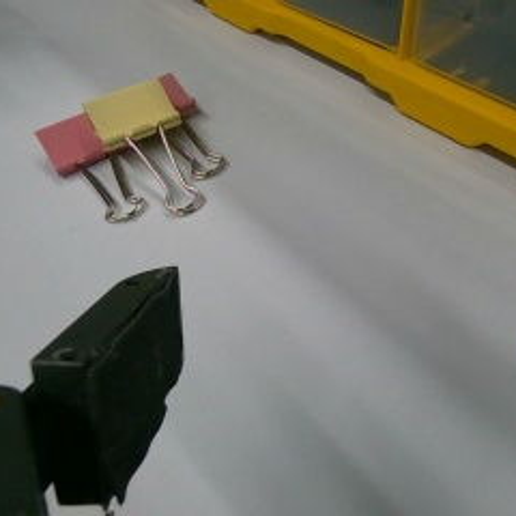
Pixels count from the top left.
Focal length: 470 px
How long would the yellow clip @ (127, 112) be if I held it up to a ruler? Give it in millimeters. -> 41 millimeters.
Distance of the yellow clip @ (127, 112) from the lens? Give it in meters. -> 0.245 meters.
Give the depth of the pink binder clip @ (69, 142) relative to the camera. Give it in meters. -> 0.250 meters.
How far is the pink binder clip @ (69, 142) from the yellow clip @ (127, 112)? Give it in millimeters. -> 37 millimeters.
